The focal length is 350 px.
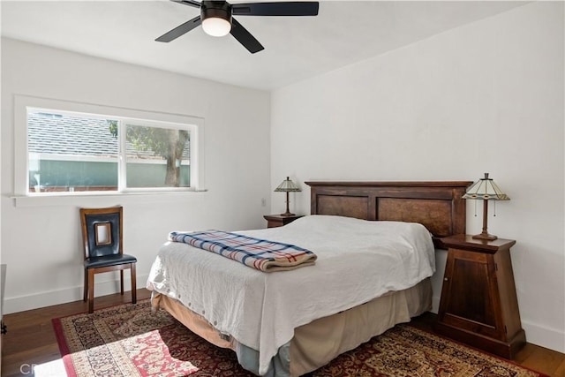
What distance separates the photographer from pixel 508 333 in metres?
2.51

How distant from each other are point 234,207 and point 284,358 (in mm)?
3119

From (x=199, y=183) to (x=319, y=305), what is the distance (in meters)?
2.87

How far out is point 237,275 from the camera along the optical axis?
2154 mm

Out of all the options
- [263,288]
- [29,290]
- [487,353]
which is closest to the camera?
[263,288]

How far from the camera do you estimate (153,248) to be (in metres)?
4.23

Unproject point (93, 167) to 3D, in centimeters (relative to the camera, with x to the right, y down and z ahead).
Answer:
(-208, -23, 389)

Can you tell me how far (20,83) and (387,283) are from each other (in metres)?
3.77

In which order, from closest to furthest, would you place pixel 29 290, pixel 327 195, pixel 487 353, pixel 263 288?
pixel 263 288, pixel 487 353, pixel 29 290, pixel 327 195

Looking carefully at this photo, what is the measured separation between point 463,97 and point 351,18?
1200 mm

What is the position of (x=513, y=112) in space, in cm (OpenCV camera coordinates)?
(183, -60, 281)

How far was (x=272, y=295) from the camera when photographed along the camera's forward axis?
1.99 m

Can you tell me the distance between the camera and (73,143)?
3.77 meters

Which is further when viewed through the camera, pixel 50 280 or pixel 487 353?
pixel 50 280

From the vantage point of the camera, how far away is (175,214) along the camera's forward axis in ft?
14.4

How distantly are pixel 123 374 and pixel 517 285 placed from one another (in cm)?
294

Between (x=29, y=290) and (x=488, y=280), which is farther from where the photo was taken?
(x=29, y=290)

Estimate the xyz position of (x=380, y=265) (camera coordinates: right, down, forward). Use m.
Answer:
(0.72, 0.57, 2.62)

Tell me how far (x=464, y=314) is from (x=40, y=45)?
4.50m

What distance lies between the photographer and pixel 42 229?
351cm

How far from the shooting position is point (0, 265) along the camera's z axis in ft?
8.34

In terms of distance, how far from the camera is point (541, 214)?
267 cm

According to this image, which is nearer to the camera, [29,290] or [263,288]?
[263,288]
